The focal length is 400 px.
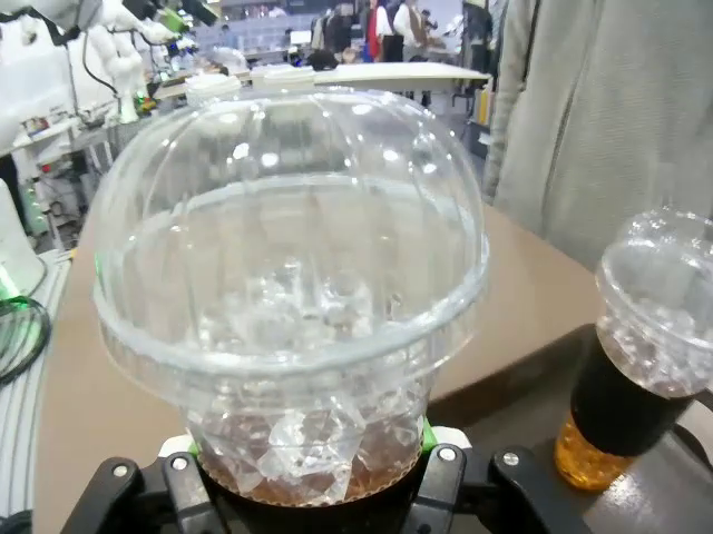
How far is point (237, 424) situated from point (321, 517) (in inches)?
1.32

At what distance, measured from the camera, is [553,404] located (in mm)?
275

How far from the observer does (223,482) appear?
0.089 metres

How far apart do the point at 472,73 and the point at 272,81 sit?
1.826 meters

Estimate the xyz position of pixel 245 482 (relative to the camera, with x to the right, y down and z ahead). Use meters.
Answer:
(-0.027, 0.049, 0.086)

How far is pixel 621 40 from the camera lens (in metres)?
0.327

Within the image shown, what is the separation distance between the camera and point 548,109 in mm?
449

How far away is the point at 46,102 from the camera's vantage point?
5.539ft

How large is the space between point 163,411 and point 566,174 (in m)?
0.503

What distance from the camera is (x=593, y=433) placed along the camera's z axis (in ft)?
0.609

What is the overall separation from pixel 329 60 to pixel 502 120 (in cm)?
175.6

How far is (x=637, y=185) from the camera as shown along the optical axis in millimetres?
371

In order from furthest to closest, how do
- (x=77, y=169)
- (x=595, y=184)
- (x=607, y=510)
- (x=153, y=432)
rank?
(x=77, y=169)
(x=595, y=184)
(x=153, y=432)
(x=607, y=510)

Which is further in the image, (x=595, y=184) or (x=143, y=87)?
(x=143, y=87)

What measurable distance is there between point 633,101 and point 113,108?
2.594m

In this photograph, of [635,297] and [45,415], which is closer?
[635,297]

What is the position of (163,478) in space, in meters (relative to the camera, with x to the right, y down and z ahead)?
(-0.048, 0.050, 0.084)

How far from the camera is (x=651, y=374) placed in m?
0.143

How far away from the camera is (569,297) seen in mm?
384

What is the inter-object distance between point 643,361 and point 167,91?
8.500ft

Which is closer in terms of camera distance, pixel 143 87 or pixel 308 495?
pixel 308 495

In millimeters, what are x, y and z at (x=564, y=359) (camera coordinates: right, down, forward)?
(171, 68, 300)

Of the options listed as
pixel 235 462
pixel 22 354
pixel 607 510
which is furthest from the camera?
pixel 22 354
